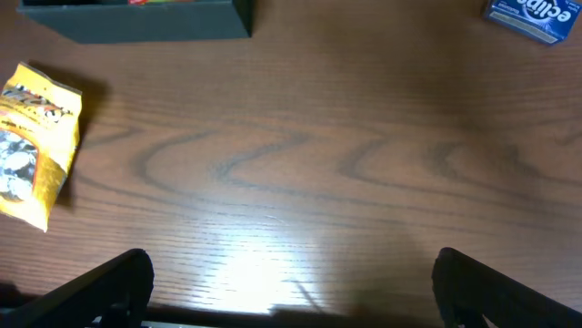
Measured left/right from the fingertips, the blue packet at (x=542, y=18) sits 24 cm right.
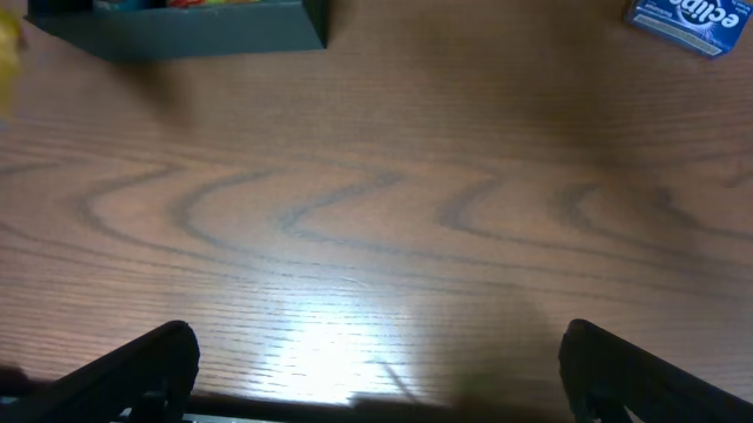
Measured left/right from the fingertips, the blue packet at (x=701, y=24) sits 24 cm right.
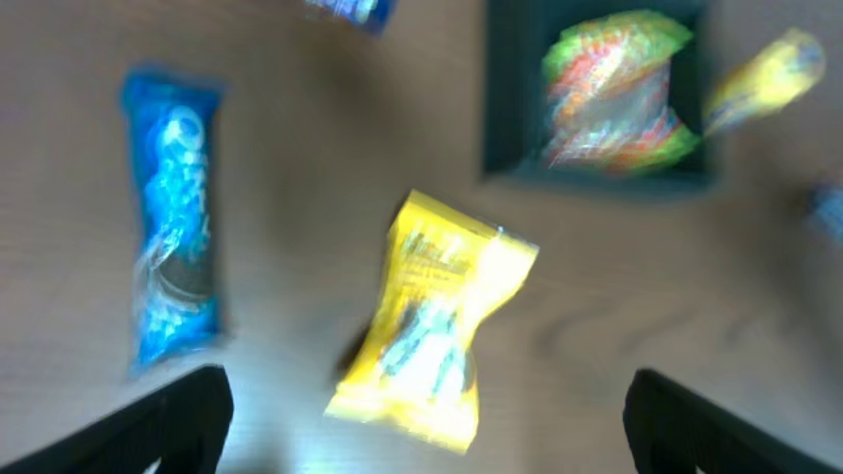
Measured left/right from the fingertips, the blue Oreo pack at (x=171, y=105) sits 16 cm left.
